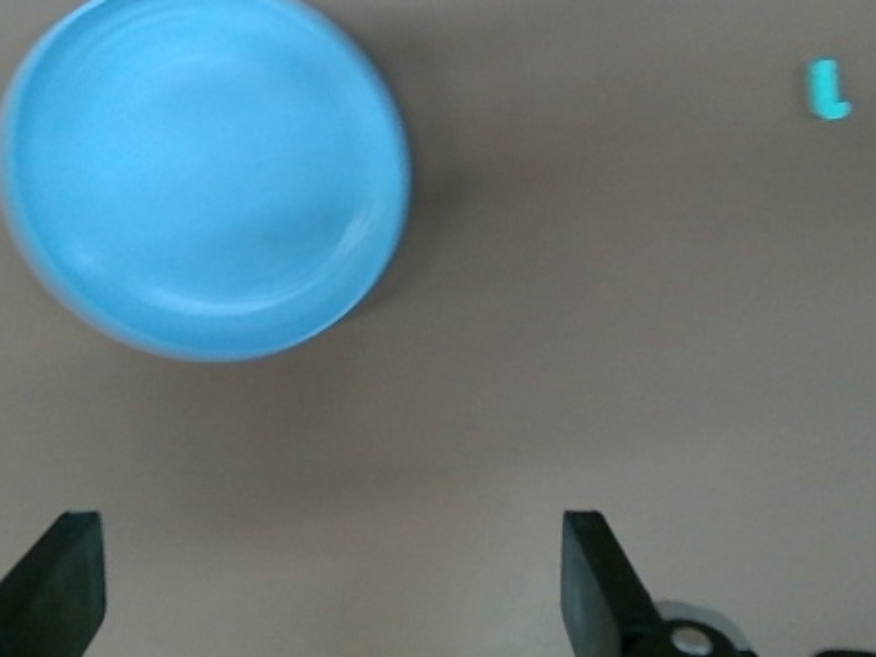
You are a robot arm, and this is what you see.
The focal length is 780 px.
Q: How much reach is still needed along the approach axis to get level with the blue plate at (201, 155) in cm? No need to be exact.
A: Around 24cm.
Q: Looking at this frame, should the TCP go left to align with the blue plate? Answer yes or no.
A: Yes.
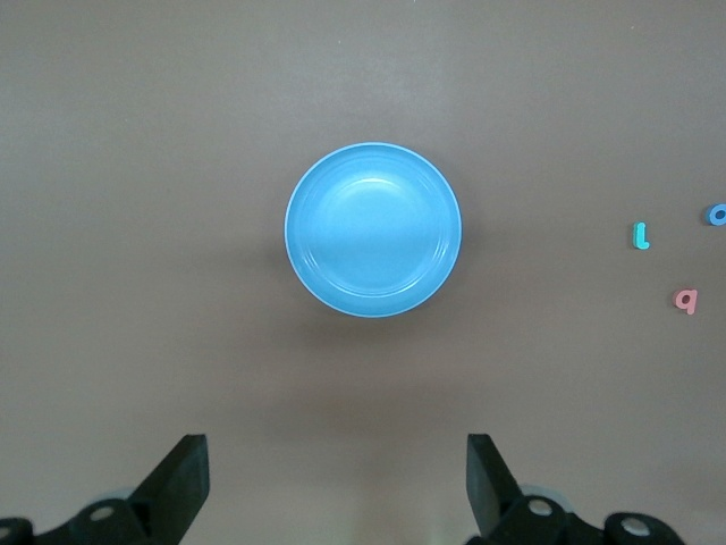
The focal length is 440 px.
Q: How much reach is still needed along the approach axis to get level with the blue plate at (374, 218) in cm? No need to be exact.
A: Around 35cm.
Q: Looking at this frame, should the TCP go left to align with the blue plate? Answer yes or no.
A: No.
